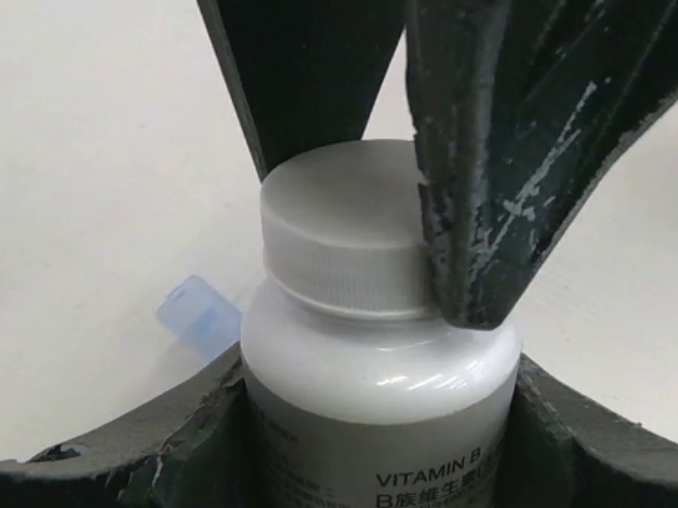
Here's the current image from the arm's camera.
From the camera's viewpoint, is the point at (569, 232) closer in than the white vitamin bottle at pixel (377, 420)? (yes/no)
No.
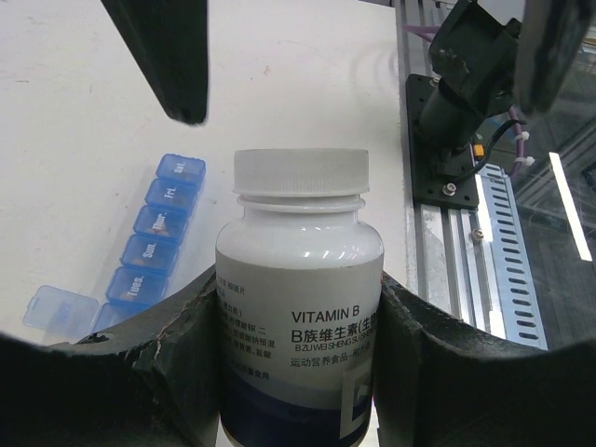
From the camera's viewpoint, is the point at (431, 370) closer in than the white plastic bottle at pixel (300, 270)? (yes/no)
Yes.
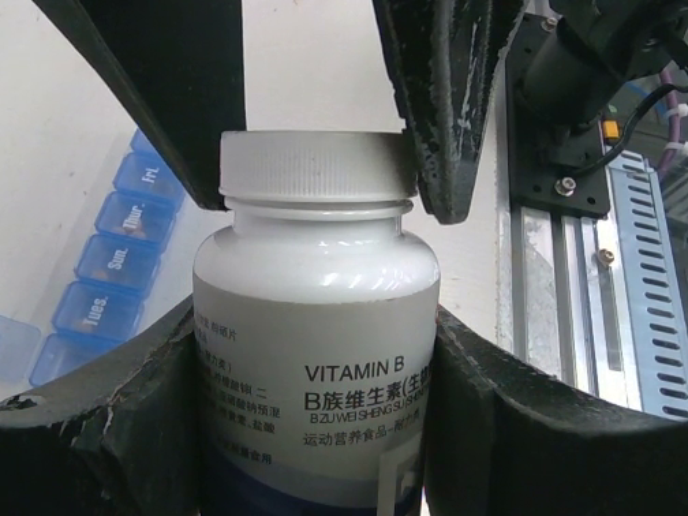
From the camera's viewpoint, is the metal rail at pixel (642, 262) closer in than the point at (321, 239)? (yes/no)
No.
